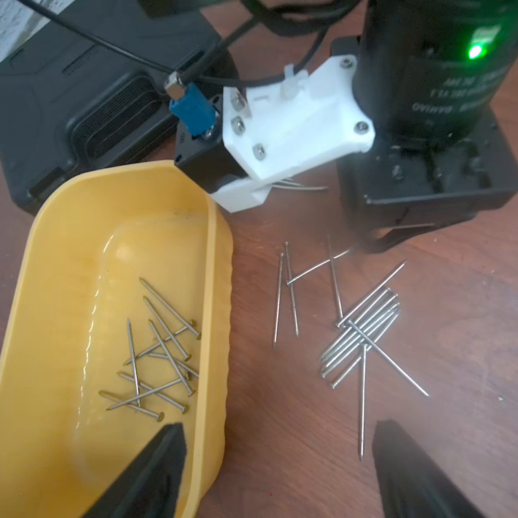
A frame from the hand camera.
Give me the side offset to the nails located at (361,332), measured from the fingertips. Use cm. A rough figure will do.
right by 6 cm
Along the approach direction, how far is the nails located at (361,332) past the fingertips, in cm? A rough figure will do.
about 11 cm
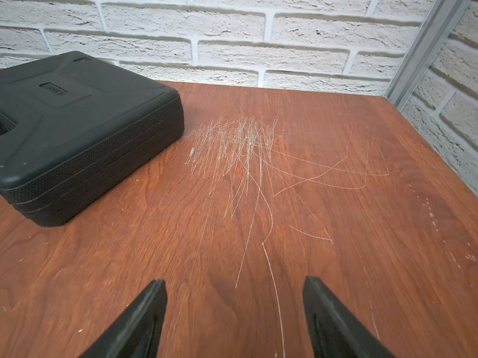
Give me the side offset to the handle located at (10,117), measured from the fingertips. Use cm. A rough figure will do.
left by 23 cm
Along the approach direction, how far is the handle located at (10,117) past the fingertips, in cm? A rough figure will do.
about 14 cm
